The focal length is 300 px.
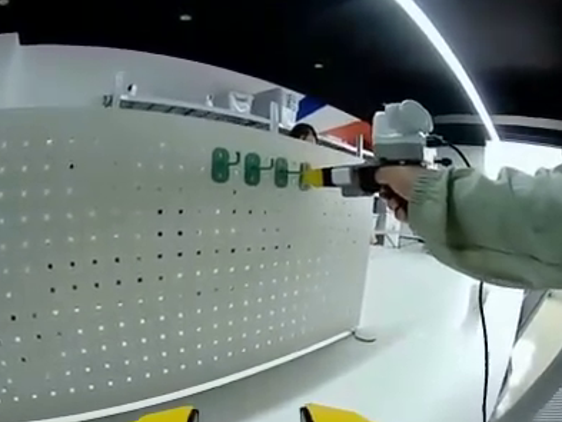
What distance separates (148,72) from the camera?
8.543ft

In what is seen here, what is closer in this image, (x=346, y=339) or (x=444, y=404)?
(x=444, y=404)

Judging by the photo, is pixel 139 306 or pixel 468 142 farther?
pixel 468 142

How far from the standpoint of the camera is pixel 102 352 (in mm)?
276

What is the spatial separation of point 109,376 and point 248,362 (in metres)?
0.218

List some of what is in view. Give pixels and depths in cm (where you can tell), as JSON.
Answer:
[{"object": "white desk", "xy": [413, 375], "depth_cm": 43.8}, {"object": "pale green sleeve", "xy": [542, 218]}, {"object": "white pegboard mounting plate", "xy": [142, 275], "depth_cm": 31.2}]

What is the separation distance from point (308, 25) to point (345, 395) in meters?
3.118

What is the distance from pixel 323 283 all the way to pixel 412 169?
11.10 inches

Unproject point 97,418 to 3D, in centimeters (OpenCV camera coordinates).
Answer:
(-22.7, 25.2, 26.0)

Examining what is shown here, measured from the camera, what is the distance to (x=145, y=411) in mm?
299

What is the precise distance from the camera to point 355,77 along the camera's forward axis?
3.702 m

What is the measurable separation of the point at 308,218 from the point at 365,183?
0.144 metres

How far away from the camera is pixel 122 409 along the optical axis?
0.285 meters

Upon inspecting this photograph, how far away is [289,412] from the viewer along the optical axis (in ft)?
1.107

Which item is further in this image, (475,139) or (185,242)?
(475,139)

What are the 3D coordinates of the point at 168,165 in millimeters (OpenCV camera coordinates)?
(-127, -56, 328)

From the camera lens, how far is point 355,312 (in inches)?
24.49

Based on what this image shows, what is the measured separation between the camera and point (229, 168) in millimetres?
385
